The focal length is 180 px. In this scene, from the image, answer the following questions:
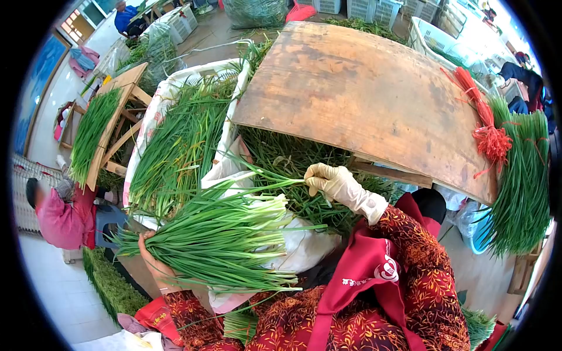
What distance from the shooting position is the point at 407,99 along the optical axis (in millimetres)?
344

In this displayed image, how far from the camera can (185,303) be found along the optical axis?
0.269 meters

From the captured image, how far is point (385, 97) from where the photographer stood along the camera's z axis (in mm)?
353

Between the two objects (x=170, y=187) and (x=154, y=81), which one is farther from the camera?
(x=154, y=81)

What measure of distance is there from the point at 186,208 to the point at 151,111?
573 mm

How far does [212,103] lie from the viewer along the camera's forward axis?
0.641m

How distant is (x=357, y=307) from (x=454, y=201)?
77.8 cm

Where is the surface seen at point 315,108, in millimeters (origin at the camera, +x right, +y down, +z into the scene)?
(62, -145, 370)

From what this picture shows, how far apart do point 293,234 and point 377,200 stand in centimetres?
21.8

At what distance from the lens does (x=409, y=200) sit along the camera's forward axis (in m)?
0.403

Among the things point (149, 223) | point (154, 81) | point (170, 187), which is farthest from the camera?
point (154, 81)

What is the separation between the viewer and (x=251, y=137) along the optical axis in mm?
644

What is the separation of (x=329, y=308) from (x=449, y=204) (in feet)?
2.769

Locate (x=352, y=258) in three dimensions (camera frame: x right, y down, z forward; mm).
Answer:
(105, 137, 255)

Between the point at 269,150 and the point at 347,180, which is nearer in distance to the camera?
the point at 347,180

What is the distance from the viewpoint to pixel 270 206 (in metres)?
0.322

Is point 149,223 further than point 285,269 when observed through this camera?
Yes

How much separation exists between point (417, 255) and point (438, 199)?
234mm

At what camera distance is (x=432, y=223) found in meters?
0.331

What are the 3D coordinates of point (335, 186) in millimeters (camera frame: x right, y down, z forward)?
(89, 23, 326)

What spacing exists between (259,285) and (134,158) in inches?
27.12

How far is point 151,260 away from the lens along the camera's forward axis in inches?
11.20

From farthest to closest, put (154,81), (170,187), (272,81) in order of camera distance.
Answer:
(154,81) → (170,187) → (272,81)
